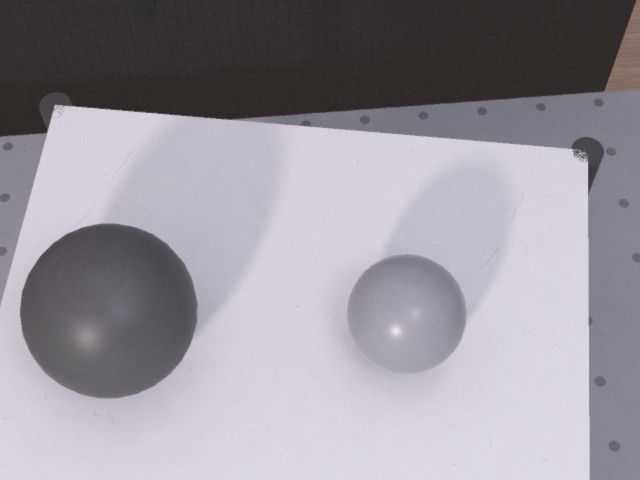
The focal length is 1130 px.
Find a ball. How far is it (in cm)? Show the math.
Position in the image: (108, 311)
Edges: (29, 350), (187, 271)
Size in pixels = sqrt((187 - 29)**2 + (350 - 271)**2) = 177 px
Actual size ~ 5.5 cm
Distance from the camera = focal length * actual size / size in pixels = 1130 * 5.5 / 177 = 35.1 cm
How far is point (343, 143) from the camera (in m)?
0.433
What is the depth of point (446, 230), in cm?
41.4
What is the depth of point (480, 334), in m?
0.394
